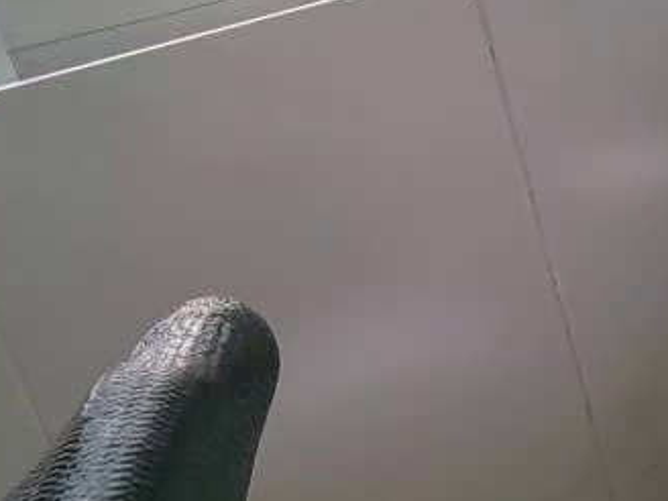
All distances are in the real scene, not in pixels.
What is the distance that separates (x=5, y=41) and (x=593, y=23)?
233 mm

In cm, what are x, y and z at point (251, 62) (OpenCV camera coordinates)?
(-2.5, -5.9, 26.1)

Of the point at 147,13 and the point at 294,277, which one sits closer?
the point at 294,277

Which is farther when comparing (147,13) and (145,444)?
(147,13)

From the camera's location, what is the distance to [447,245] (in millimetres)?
307

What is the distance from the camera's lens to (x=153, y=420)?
0.07 metres

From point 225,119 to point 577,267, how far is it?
17.3 centimetres

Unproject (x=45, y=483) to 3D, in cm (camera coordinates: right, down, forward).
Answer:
(-2.3, 1.9, 6.8)

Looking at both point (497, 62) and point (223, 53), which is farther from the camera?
point (497, 62)

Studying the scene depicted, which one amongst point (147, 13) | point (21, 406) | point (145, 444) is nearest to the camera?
point (145, 444)

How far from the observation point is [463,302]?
0.31 meters

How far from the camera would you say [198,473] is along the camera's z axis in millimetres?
77

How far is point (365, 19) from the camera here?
0.28 metres

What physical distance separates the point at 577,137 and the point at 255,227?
158 millimetres

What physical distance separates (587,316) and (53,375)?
0.22m

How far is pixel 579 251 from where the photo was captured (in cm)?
34.8

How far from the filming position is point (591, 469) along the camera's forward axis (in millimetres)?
360

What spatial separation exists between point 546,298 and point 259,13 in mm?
172

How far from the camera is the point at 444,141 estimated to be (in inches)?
11.97

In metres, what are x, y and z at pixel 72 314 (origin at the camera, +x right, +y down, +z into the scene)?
(-0.070, 0.018, 0.233)

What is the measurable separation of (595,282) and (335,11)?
0.17 m

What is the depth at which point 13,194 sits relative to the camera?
22.5 cm

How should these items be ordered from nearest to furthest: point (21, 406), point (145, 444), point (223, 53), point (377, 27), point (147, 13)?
point (145, 444) < point (21, 406) < point (223, 53) < point (377, 27) < point (147, 13)
